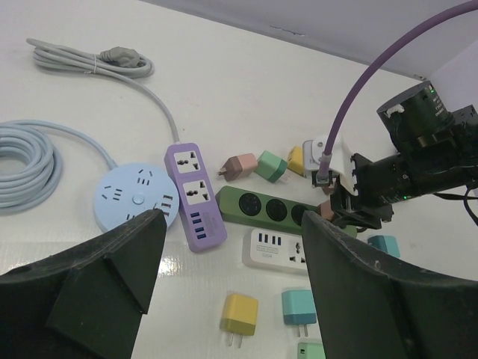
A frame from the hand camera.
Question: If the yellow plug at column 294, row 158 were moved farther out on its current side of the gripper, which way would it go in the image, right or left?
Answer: right

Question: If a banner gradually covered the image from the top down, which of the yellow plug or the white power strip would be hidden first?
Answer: the yellow plug

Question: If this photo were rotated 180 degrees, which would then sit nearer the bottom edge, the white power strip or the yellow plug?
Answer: the yellow plug

